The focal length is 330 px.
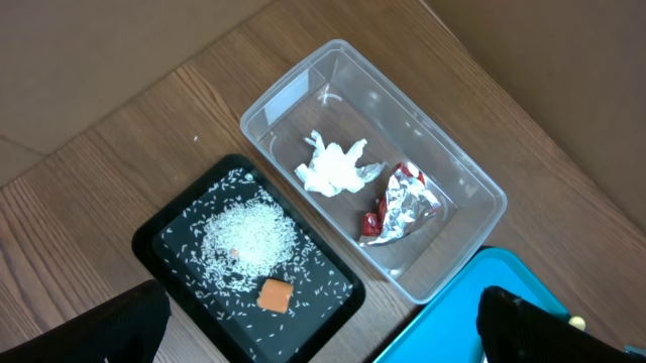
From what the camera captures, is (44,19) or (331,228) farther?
(331,228)

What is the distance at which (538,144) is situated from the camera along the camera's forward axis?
548 mm

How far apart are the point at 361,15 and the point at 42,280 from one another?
24.28 inches

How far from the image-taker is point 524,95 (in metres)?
0.545

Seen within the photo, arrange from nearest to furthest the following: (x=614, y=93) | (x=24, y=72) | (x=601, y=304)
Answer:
(x=24, y=72) < (x=614, y=93) < (x=601, y=304)

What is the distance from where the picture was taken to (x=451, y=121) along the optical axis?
0.539 metres

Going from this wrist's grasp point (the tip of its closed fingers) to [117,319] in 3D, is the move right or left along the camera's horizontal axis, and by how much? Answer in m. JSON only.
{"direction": "left", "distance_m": 0.045}

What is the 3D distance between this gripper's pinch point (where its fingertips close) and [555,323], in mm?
57

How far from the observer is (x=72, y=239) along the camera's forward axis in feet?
1.445

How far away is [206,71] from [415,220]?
38.6cm

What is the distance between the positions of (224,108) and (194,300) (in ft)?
0.921

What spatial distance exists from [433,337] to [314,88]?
40.4 cm

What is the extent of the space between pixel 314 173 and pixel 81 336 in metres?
0.395

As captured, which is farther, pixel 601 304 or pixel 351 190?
pixel 601 304

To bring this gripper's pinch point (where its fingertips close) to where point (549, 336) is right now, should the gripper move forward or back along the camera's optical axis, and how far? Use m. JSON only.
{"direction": "back", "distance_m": 0.028}

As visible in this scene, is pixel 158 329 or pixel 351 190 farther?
pixel 351 190

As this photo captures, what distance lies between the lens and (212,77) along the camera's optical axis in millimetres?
508

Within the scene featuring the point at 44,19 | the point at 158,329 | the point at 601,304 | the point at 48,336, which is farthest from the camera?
the point at 601,304

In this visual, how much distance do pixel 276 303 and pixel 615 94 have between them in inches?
20.78

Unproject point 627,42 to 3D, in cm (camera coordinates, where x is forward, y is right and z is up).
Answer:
(38.4, 35.8, 16.5)

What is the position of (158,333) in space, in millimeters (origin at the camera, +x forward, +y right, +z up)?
(91, -46, -42)

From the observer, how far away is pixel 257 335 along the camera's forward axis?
44.1 centimetres

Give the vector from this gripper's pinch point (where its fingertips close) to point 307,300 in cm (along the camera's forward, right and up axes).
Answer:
(36.1, -2.2, -13.2)

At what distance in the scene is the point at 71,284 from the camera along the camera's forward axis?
0.430 m

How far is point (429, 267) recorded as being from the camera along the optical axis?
0.486 meters

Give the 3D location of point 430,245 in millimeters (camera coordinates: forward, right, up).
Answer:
(493, 160, -95)

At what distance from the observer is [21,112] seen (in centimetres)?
37.6
